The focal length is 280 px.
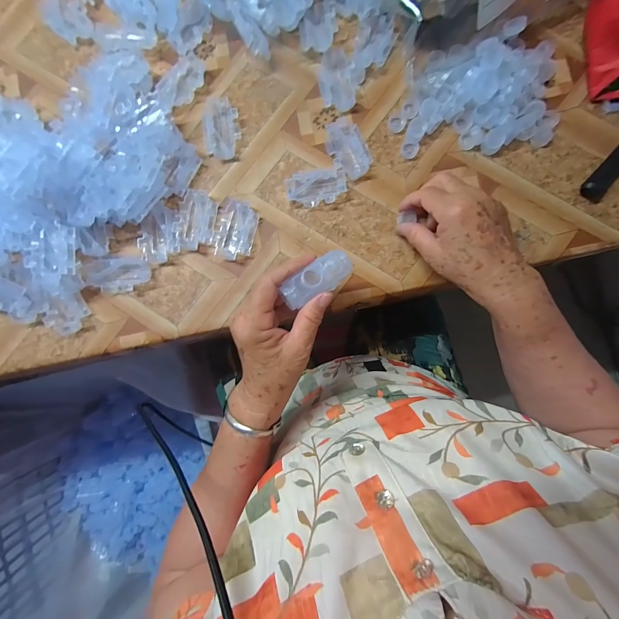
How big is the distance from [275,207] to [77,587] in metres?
1.230

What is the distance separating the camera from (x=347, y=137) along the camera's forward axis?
0.338m

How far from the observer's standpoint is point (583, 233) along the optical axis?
336 mm

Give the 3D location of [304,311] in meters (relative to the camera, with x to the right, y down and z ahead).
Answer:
(-0.004, 0.002, 0.253)

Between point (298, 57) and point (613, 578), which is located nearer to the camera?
point (613, 578)

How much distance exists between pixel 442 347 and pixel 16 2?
741 mm

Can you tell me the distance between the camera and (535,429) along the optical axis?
223 millimetres

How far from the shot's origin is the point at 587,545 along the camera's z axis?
0.500 feet

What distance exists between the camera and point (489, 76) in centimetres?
31.7

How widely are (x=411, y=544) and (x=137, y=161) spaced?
418mm

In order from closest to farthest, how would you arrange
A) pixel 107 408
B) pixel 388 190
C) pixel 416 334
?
pixel 388 190, pixel 416 334, pixel 107 408

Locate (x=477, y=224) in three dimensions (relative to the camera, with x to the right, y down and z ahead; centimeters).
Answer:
(15.1, -7.7, 25.5)

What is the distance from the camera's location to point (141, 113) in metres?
0.324

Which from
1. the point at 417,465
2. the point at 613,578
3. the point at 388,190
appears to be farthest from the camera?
the point at 388,190

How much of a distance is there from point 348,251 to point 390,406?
17.6 cm

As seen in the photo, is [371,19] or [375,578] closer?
[375,578]

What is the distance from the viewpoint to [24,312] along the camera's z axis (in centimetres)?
32.7

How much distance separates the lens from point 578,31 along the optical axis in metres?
0.351

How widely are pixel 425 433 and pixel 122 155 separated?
40.4 cm

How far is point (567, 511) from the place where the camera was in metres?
0.168

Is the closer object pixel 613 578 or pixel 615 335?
pixel 613 578

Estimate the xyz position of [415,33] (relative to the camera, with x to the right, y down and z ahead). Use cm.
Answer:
(11.3, -29.5, 30.4)

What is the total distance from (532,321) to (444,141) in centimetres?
23.5
